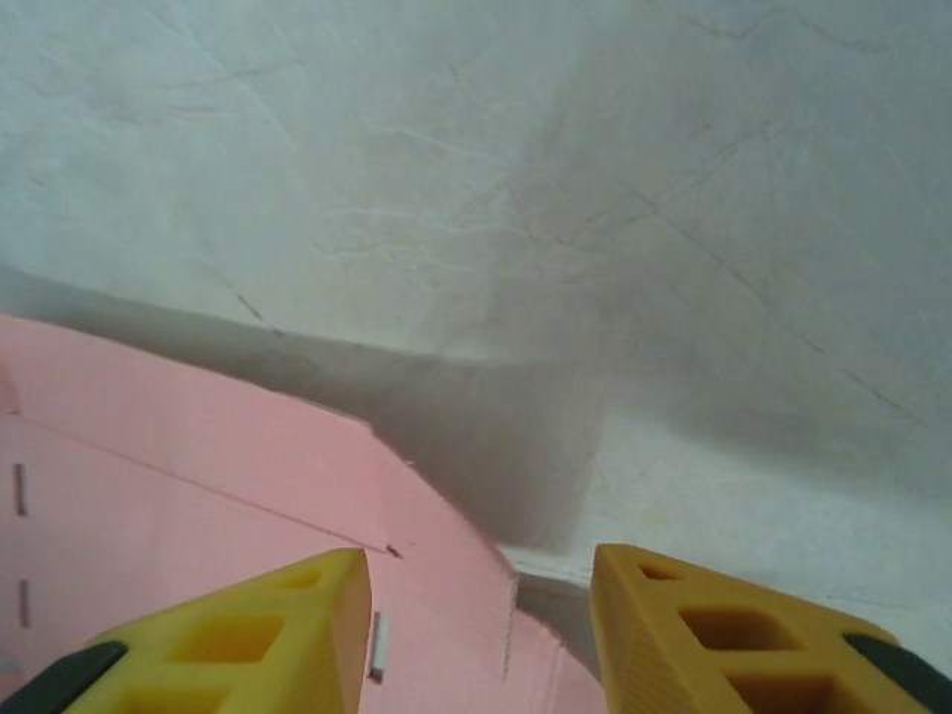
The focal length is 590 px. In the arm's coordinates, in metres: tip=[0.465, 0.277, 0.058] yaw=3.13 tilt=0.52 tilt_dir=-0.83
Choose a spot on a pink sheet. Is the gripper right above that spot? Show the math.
Pink sheet: at (180, 479)
Where the gripper would land: (543, 503)
Offset right in the picture ≈ -0.110 m
Offset up in the picture ≈ -0.006 m (as if seen from straight overhead; perspective puts the point's pixel above the landing spot)
Picture right, in the arm's axes = (cos(yaw), sin(yaw)) = (cos(3.13), sin(3.13)) = (-1.000, 0.012)
Picture up, in the arm's axes = (-sin(yaw), cos(yaw)) = (-0.012, -1.000)
Move = offset right * picture right + offset up * picture up = -0.110 * (-1.000, 0.012) + (-0.006) * (-0.012, -1.000) = (0.110, 0.005) m
Goal = tip + move = (0.465, 0.277) + (0.110, 0.005) = (0.575, 0.282) m
Distance to move = sqrt(0.110^2 + 0.005^2) = 0.110 m
Lined up (within 0.02 m)? 0.110 >= 0.02, so no
